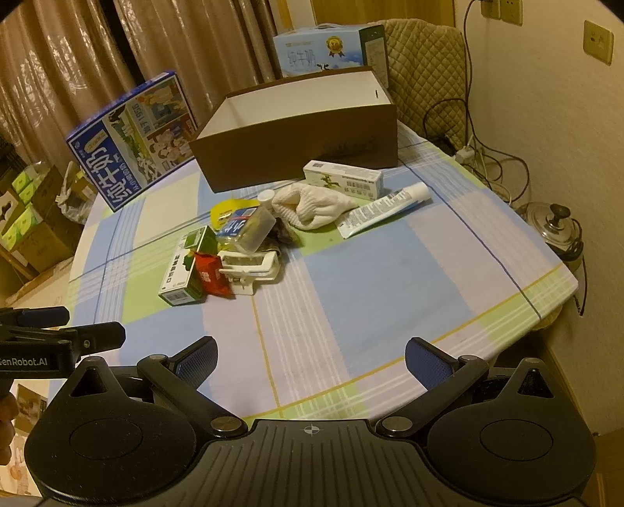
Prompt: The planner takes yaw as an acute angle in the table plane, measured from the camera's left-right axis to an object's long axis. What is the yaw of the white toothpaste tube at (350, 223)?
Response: 17°

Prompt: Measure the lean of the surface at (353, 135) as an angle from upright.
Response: 2°

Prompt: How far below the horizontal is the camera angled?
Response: 48°

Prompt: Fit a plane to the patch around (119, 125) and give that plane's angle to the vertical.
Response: 3°

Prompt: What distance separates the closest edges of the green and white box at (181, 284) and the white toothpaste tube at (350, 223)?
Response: 7.6 in

